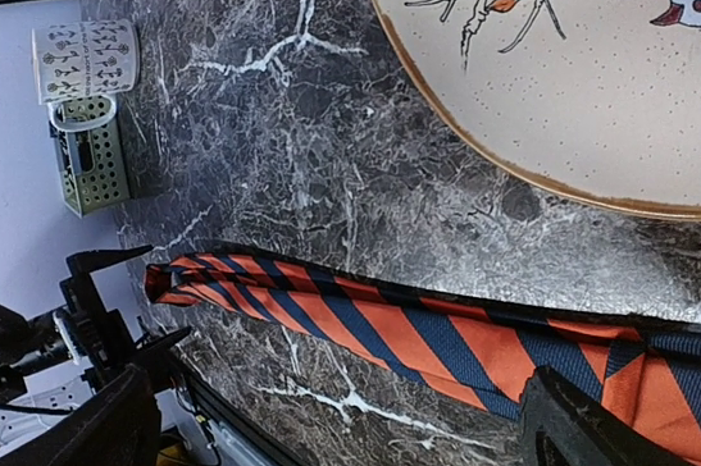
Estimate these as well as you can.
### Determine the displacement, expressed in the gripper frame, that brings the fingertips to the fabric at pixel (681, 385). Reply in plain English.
The fingertips need to go 0.108 m right, 0.015 m down and 0.002 m back.

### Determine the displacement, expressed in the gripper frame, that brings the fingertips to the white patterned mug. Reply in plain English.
The fingertips need to go 0.270 m left, 0.026 m up and 0.351 m forward.

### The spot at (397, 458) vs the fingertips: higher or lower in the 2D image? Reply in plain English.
In the 2D image, the spot at (397, 458) appears lower than the fingertips.

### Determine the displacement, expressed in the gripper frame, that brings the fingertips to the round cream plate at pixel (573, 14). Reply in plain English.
The fingertips need to go 0.067 m right, 0.083 m up and 0.055 m forward.

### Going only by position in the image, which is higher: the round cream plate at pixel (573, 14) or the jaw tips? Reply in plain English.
The round cream plate at pixel (573, 14) is higher in the image.

